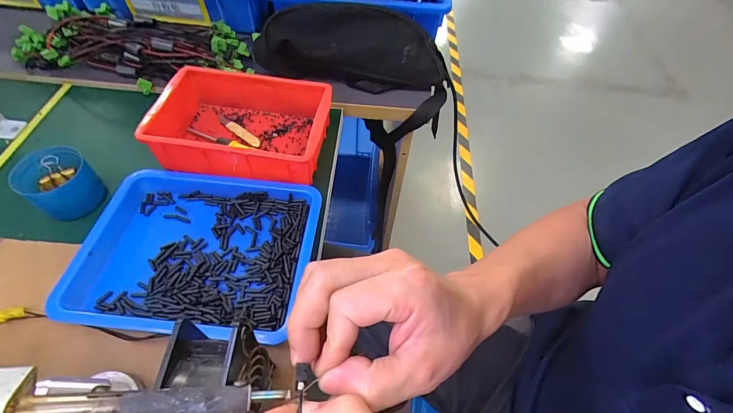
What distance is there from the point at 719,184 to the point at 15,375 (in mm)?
393

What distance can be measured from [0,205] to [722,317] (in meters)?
0.66

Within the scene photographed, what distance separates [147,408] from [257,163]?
0.27 meters

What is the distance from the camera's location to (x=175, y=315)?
1.066 ft

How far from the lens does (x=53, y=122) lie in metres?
0.48

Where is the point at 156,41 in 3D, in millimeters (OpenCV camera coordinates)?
(-295, -231, 506)

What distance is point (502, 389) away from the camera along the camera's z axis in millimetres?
432

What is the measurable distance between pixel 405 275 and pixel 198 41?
19.84 inches

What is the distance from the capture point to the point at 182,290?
13.45 inches

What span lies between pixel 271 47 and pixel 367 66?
13.7 cm

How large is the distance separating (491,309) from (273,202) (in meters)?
0.26

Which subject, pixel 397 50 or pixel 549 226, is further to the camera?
pixel 397 50

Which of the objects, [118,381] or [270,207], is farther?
[270,207]

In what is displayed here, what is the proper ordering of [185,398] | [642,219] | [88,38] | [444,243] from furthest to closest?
[444,243], [88,38], [642,219], [185,398]

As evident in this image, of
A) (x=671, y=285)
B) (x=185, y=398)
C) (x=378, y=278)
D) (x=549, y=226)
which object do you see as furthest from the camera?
(x=549, y=226)

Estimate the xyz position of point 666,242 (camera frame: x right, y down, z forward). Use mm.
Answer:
(209, 25, 251)

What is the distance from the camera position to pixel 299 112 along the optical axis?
50.1 centimetres

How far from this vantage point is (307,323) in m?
0.21

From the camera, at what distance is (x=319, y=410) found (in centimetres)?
18.1

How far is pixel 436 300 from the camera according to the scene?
208 millimetres

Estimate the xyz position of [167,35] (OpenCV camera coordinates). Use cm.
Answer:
(-29.1, -24.9, 52.7)

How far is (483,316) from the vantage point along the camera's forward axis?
25.1 centimetres

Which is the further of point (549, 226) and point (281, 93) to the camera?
point (281, 93)
